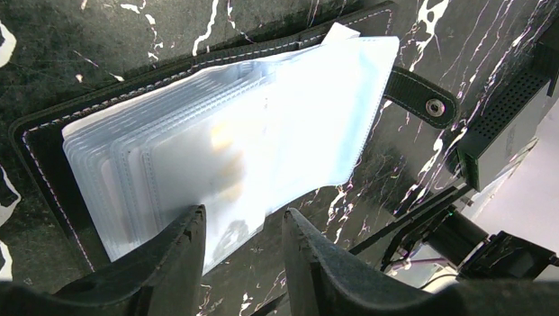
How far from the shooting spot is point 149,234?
0.448 ft

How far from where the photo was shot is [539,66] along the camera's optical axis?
0.398m

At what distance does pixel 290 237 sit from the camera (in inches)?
4.79

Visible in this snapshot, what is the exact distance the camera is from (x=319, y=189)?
26.0 centimetres

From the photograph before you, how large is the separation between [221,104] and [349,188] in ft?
0.611

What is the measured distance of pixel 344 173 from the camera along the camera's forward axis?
21.8 cm

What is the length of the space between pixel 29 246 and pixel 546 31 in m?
0.436

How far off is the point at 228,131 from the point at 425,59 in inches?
6.48

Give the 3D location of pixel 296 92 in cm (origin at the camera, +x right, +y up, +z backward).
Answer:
(0.6, 2.6, -15.6)

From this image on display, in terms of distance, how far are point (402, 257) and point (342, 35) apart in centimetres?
43.9

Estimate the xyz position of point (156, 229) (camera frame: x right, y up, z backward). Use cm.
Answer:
(-4.4, -2.6, -13.7)

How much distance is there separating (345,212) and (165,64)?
8.97 inches

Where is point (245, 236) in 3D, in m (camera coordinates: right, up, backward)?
(-0.017, -0.038, -0.190)

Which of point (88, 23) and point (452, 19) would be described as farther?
point (452, 19)

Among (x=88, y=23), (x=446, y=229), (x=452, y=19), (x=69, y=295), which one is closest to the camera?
(x=69, y=295)

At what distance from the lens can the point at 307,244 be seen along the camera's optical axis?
0.102 metres

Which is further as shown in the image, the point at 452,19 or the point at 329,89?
the point at 452,19

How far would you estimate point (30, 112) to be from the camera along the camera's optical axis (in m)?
0.104

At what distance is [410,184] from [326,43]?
27.1 cm

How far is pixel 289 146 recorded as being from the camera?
0.575 ft

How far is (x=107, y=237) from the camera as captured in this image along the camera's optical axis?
0.132m

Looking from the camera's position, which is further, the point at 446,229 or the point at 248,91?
the point at 446,229

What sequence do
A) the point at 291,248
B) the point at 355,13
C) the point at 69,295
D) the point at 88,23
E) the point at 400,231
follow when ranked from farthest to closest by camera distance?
the point at 400,231, the point at 355,13, the point at 291,248, the point at 88,23, the point at 69,295
